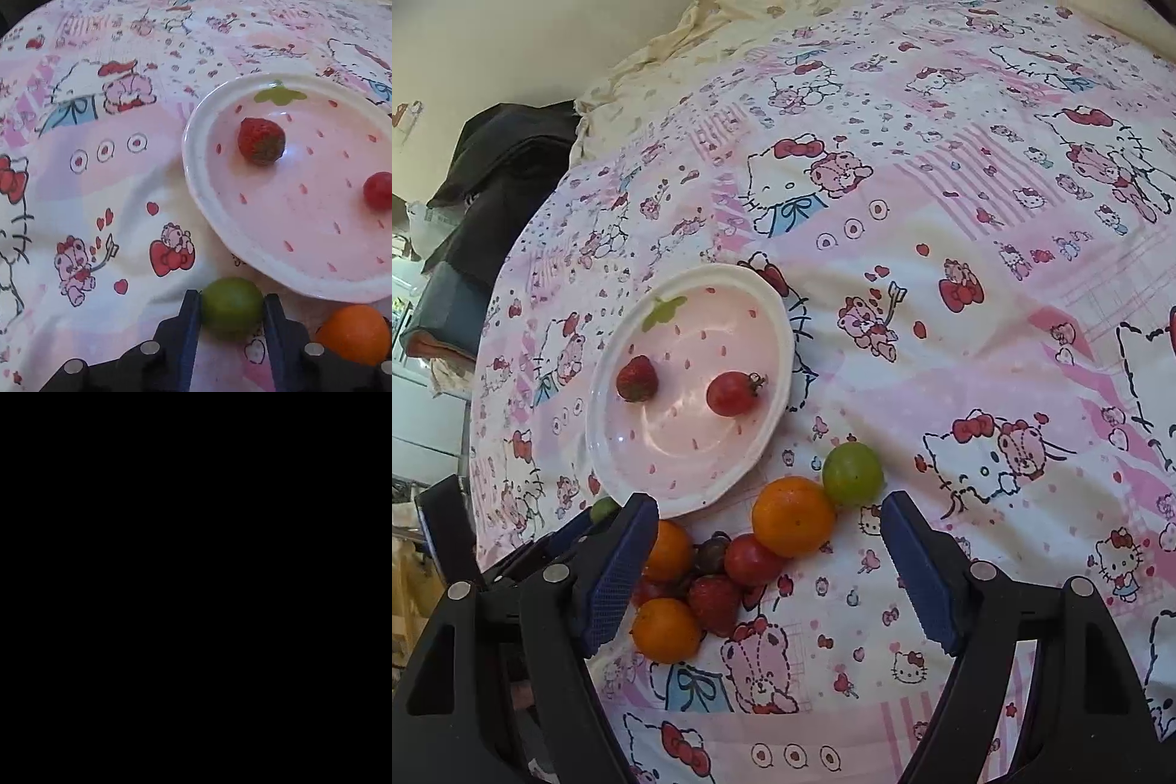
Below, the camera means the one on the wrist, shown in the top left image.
Set the gripper width for the strawberry located at 261,141: how wide is it?
=> I'd say 1.3 in.
Does the pink plate located at 213,218 or the strawberry located at 261,141 sit farther from the camera?
=> The strawberry is more distant.
Find the depth of the green fruit located at 232,307.
=> The camera is 4.4 in from the green fruit located at 232,307.
